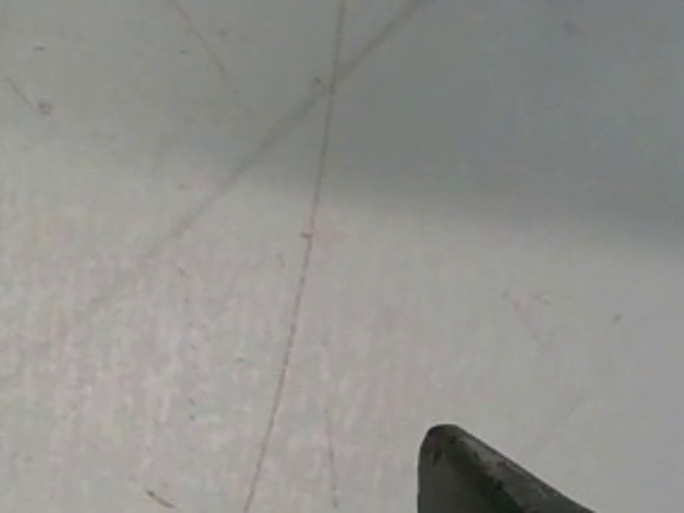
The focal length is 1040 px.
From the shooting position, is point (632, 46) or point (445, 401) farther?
point (445, 401)

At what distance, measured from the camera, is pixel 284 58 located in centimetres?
19.2

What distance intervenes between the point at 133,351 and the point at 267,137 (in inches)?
2.06

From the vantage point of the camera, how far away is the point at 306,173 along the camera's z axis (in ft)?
0.649

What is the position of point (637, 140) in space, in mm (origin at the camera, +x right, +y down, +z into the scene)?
(51, -20, 194)

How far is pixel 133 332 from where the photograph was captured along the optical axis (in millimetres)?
208

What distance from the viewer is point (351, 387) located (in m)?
0.209

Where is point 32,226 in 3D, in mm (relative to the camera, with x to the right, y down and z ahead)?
(-63, -6, 203)

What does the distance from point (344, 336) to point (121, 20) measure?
74 mm

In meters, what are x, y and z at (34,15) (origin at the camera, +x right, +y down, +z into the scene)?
(-0.058, -0.045, 0.192)

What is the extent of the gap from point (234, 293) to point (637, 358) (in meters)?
0.078

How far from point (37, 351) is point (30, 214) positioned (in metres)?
0.030

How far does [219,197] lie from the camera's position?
0.200 m

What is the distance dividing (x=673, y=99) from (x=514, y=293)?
0.143ft

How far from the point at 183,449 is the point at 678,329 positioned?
0.100 meters

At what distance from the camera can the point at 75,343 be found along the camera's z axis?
0.210 m

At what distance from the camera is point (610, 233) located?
19.8 cm

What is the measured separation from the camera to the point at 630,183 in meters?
0.196

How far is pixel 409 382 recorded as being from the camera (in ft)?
0.683
